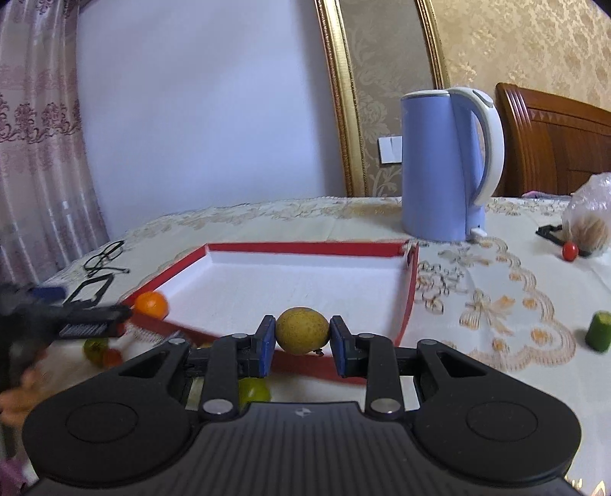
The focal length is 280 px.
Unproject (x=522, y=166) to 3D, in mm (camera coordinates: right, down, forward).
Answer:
(780, -313, 751)

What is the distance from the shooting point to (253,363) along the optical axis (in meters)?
0.09

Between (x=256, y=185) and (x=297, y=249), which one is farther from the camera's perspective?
(x=256, y=185)

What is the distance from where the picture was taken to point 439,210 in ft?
1.29

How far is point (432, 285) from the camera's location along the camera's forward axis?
303 mm

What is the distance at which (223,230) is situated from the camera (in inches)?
24.88

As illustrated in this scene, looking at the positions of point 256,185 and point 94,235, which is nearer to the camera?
point 256,185

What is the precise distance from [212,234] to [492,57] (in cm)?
119.6

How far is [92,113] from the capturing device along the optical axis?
103.0 cm

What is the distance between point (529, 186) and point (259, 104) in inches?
41.49

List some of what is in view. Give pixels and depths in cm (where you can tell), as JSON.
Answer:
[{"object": "small tomato", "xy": [570, 250]}, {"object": "plastic bag", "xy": [589, 217]}, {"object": "blue kettle", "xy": [443, 163], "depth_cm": 36.6}, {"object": "yellow-brown round fruit", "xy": [301, 330], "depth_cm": 12.7}]

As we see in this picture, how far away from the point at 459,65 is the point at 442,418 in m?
1.18

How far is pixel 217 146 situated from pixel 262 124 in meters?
0.20

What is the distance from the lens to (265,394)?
181 millimetres

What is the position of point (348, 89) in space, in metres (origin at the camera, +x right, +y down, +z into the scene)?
(0.157, -0.547, 0.825)

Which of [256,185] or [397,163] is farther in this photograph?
[256,185]

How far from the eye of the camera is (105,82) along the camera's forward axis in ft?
3.16

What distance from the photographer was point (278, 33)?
33.40 inches
